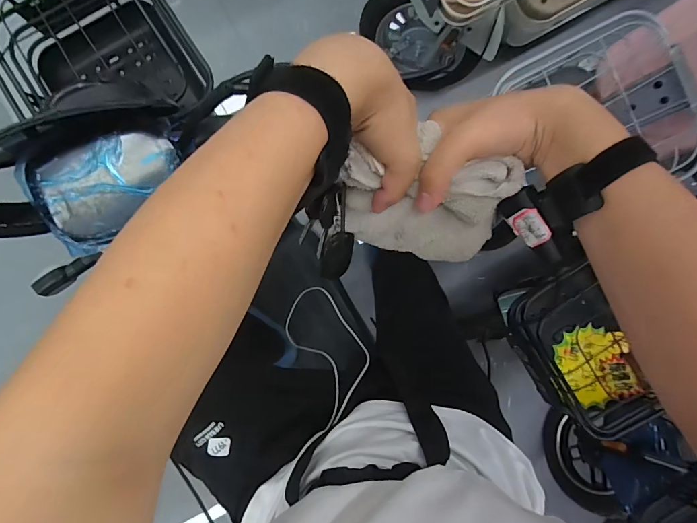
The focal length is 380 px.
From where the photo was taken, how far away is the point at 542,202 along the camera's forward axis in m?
0.31

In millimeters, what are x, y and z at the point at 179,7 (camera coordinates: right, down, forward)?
(-575, -864, 1317)

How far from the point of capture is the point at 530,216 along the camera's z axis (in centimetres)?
31.6

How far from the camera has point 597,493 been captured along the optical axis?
1122mm

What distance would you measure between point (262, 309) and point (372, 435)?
1.797ft

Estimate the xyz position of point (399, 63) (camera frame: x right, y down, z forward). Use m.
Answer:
(0.157, -0.604, 1.183)

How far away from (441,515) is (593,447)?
118.9 centimetres

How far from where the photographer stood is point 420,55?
44.88 inches

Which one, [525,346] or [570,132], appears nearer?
[570,132]

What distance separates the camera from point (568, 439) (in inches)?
48.30

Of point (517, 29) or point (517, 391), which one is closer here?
point (517, 29)

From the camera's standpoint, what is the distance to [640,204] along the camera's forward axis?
244mm

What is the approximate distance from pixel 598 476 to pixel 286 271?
1.12 meters

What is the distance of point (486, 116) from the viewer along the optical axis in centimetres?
29.1

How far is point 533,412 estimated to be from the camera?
4.464 ft

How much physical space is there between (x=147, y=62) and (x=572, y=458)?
1600mm

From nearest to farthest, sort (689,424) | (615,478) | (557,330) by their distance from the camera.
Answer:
(689,424), (557,330), (615,478)

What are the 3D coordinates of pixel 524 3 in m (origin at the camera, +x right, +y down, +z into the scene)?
(0.473, -0.691, 1.049)

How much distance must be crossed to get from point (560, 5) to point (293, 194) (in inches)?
46.78

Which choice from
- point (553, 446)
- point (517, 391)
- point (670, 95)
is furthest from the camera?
point (517, 391)

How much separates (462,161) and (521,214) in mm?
77

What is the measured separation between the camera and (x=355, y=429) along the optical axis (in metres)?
0.43

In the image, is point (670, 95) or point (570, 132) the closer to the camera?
point (570, 132)
